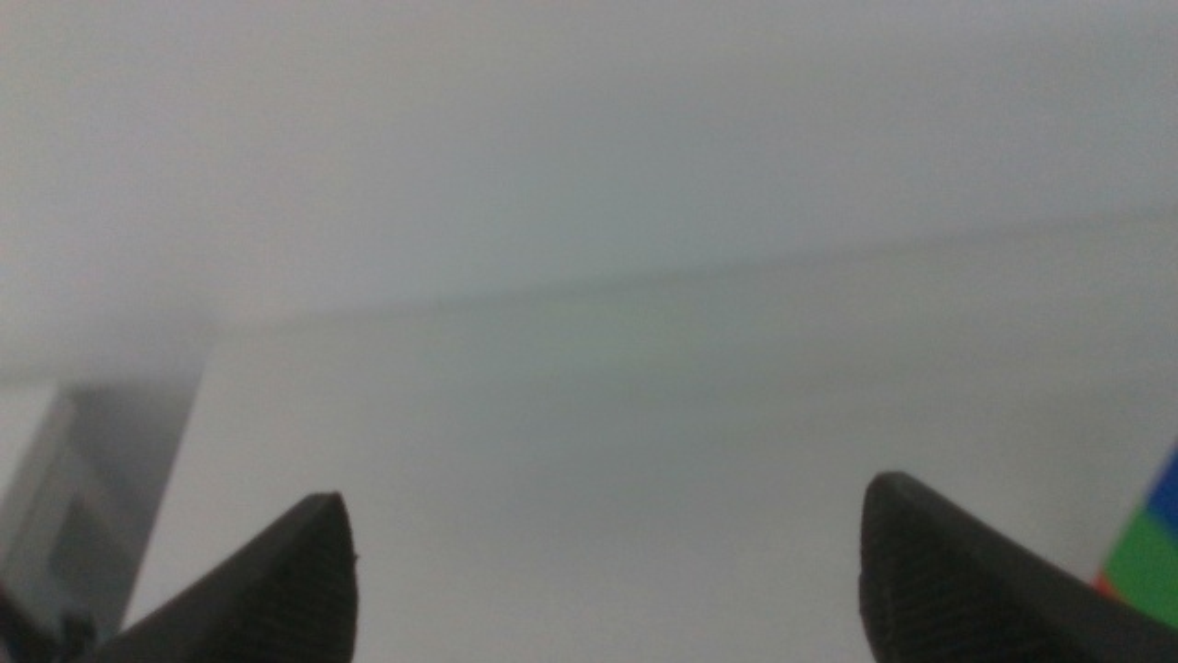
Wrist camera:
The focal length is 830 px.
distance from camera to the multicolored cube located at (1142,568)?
Close to 33.9 centimeters.
